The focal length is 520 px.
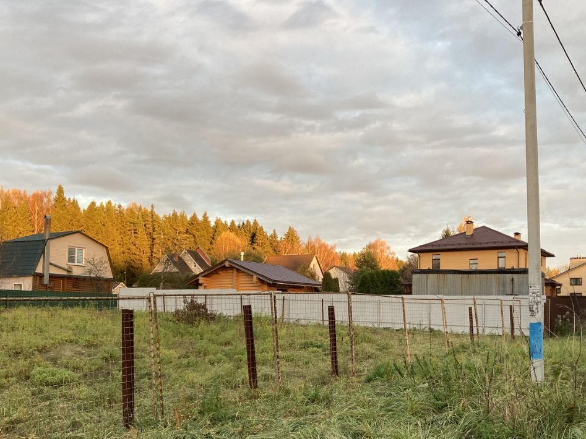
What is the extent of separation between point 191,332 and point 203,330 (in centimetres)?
41

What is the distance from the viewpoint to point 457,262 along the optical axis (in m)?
40.2

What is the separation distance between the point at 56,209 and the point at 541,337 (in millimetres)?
77725

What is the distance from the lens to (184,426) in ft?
18.6

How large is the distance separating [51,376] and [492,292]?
3091 centimetres

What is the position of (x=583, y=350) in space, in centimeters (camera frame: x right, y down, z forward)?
(556, 251, 980)

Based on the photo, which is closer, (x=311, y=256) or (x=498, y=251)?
(x=498, y=251)

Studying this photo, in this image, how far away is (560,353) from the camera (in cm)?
964

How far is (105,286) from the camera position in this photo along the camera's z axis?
4149cm

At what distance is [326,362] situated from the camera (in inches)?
426

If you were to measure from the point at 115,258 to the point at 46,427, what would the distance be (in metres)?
68.4

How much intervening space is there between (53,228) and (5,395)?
72.2 meters

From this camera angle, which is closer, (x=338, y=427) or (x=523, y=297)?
(x=338, y=427)

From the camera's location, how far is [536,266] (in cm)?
741

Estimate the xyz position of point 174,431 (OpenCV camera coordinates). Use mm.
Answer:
(-1212, 2171, 5441)

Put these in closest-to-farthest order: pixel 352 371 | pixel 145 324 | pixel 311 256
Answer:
1. pixel 352 371
2. pixel 145 324
3. pixel 311 256

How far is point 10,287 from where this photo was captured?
36.2m

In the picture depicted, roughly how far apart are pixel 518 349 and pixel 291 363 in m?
4.37

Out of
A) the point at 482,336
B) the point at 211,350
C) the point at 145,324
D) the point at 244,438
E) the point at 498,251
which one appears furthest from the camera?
the point at 498,251

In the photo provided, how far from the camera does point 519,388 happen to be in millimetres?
6223

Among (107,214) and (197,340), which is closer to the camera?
(197,340)

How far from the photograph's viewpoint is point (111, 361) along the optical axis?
35.4ft

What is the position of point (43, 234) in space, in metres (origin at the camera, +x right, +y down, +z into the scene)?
(-17.70, 1.09, 38.27)
